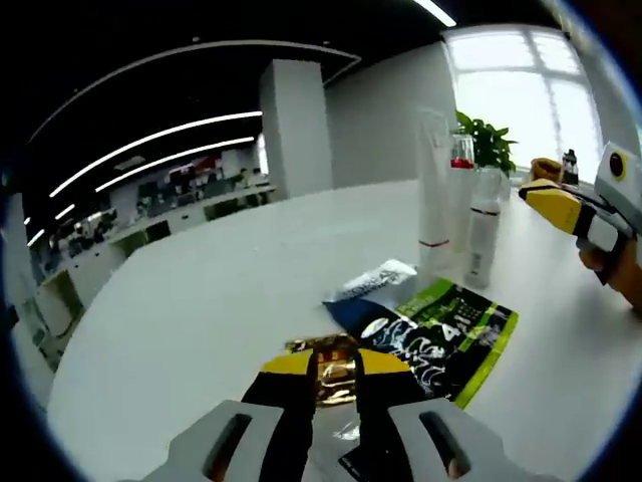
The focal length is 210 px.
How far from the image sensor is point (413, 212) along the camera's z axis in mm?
482

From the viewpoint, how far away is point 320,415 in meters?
0.098

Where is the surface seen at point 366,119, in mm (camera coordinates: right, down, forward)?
(508, -1923, 2611)

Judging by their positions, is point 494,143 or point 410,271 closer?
point 410,271

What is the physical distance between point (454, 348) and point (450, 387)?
3.2cm

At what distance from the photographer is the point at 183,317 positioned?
192 mm

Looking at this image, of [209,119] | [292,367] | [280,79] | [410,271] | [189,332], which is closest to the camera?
[292,367]

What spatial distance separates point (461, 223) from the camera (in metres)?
0.246

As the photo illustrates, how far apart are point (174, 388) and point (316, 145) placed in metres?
2.920

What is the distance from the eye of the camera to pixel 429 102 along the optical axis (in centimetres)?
181.8

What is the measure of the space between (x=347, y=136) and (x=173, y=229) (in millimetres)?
2780

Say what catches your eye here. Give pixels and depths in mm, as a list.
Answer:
- red-collared bottle [462, 162]: 226 mm
- small white tube [373, 280]: 221 mm
- gold packet [323, 354]: 142 mm
- tall white tube [433, 186]: 196 mm
- white table [201, 302]: 219 mm
- slim white bottle [483, 236]: 164 mm

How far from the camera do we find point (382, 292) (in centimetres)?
19.8

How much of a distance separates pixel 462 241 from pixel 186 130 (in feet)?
16.019

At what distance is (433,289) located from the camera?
0.618ft

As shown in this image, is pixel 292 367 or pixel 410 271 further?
pixel 410 271

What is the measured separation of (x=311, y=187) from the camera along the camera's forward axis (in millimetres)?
2728

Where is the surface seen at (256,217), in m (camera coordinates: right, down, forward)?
(-0.237, -0.113, 0.637)
